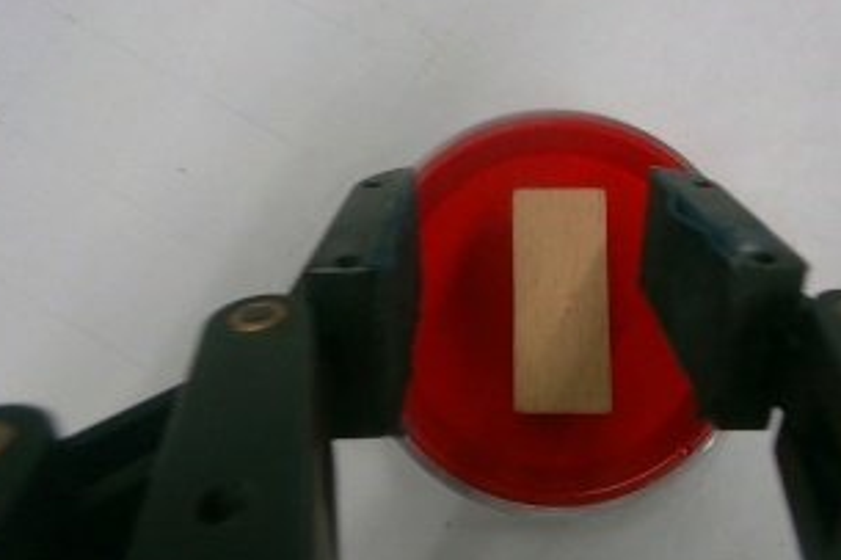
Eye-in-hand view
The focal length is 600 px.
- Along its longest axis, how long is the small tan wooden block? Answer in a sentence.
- In real life, the small tan wooden block is about 0.032 m long.
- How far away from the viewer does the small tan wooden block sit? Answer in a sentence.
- The camera is separated from the small tan wooden block by 0.088 m.
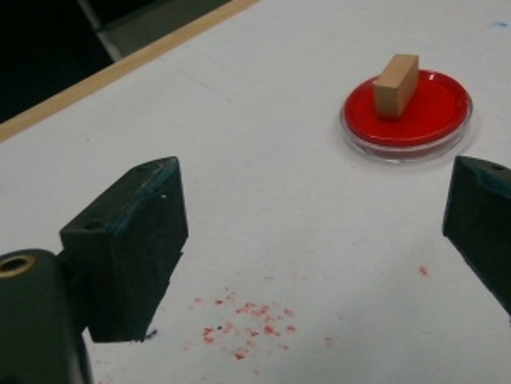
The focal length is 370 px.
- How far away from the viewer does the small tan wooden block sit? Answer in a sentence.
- The camera is separated from the small tan wooden block by 0.205 m.
